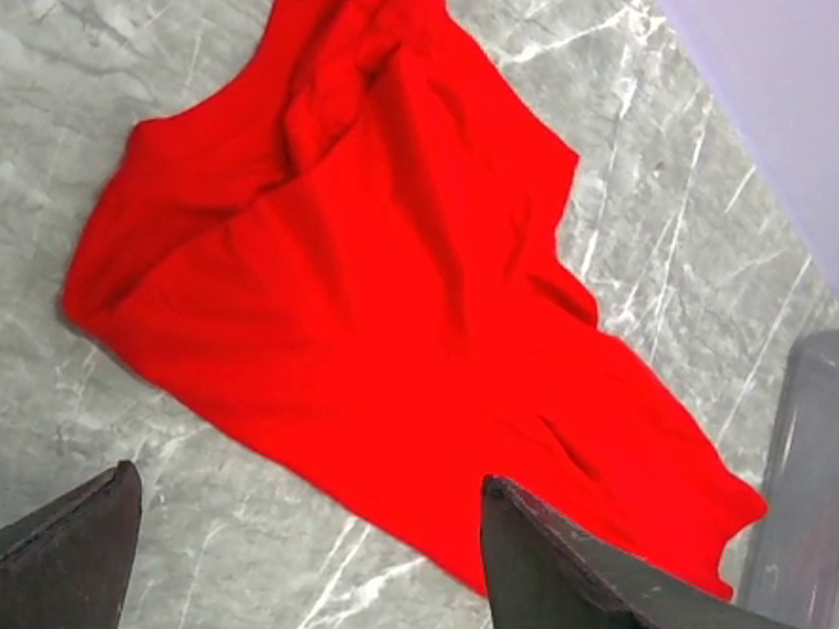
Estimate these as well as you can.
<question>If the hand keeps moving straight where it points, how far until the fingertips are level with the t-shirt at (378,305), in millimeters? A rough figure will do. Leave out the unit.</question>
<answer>194</answer>
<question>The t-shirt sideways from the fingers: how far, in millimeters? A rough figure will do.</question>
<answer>right by 24</answer>
